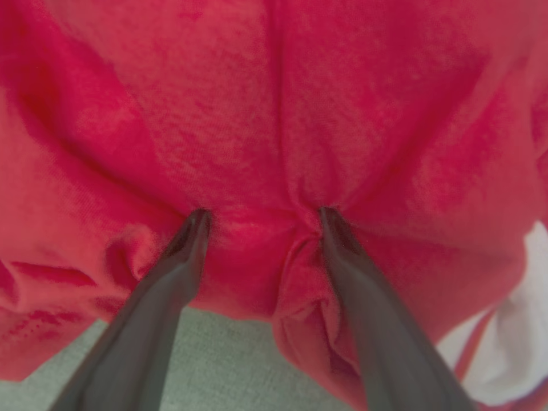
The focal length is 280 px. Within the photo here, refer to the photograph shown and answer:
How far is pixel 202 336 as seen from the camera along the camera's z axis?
0.344 feet

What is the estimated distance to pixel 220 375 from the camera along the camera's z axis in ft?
0.340

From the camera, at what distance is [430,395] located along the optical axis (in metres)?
0.050

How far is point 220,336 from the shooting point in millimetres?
105

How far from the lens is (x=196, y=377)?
0.104m

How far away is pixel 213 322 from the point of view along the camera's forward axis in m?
0.105

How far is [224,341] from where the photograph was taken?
0.104 metres
